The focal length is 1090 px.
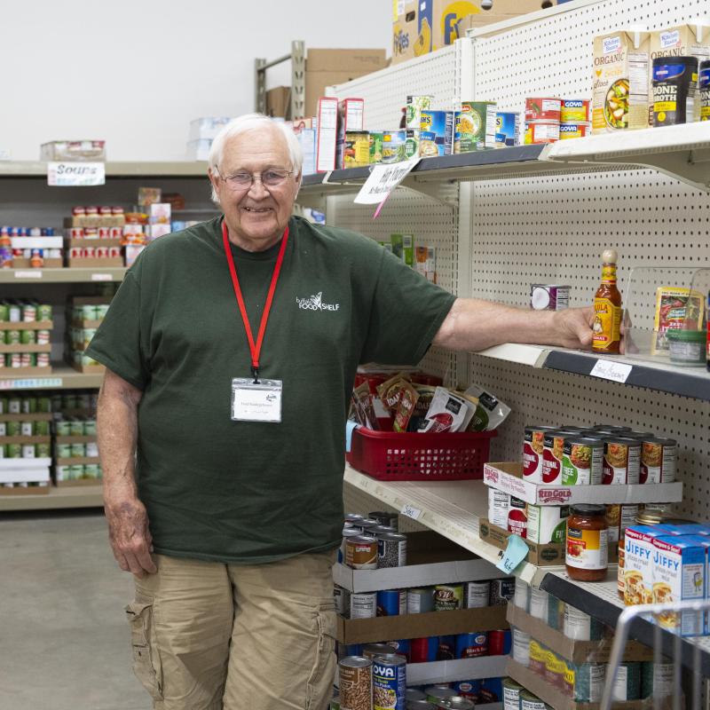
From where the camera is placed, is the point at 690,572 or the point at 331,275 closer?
the point at 690,572

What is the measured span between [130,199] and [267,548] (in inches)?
201

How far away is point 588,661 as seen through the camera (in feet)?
8.46

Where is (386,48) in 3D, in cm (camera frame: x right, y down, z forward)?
(23, -222, 786)

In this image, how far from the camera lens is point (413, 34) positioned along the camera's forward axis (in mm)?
4258

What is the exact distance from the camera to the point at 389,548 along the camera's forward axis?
3.28m

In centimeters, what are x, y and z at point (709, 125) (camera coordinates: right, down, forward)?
(62, -40, 189)

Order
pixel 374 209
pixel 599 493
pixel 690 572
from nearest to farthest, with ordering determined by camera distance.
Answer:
pixel 690 572, pixel 599 493, pixel 374 209

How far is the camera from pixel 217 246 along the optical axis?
107 inches

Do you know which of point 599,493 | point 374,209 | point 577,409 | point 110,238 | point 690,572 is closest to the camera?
point 690,572

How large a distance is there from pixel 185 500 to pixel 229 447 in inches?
7.2

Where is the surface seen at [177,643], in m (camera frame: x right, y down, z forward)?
(-0.44, 0.71, 2.66)

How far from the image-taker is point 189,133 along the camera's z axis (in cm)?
730

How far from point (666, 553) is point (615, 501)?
0.39 metres

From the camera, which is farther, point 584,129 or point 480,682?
point 480,682

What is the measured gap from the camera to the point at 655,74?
2.12 meters

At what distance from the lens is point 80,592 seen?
511 cm

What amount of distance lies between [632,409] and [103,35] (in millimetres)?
5334

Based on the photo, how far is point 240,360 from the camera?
2.61 meters

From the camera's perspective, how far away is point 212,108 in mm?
7438

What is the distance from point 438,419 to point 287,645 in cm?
105

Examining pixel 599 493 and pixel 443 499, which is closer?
pixel 599 493

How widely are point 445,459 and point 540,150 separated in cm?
137
